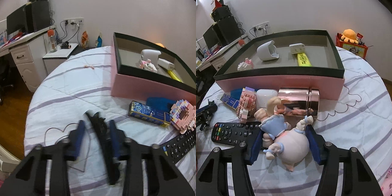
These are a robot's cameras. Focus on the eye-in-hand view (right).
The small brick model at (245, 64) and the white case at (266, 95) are 12 cm apart.
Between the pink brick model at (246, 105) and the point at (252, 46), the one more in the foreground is the pink brick model at (246, 105).
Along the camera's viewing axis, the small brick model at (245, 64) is 19 cm out.
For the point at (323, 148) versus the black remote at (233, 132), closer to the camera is the point at (323, 148).
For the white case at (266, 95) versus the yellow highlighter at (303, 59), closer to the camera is the white case.
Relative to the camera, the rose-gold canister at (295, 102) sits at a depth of 11 cm.
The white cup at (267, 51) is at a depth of 22 cm.
